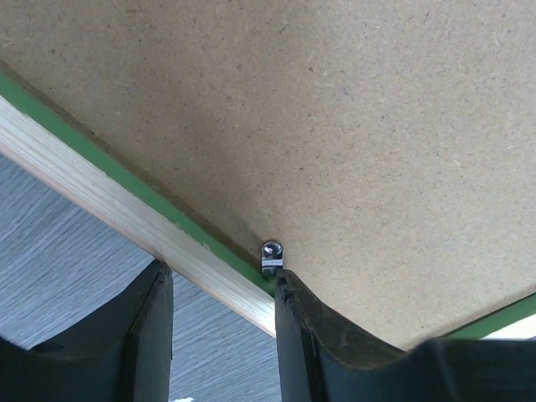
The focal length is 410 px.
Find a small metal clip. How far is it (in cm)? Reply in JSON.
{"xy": [271, 247], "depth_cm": 15.2}
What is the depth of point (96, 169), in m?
0.118
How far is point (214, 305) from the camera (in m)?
0.184
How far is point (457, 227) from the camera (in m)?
0.149
